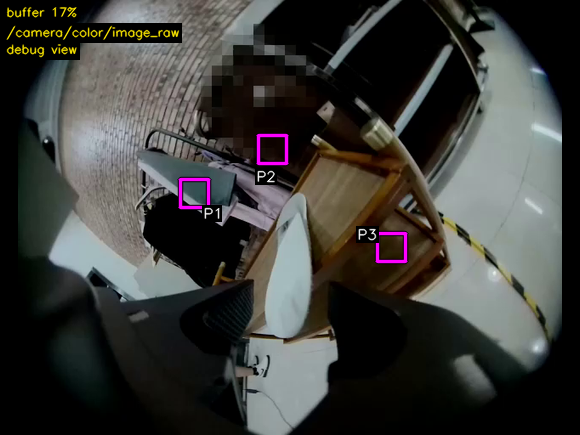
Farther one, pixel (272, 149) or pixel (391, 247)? pixel (272, 149)
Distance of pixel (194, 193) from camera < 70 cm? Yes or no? yes
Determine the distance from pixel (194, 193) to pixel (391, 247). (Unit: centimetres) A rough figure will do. approx. 61 cm
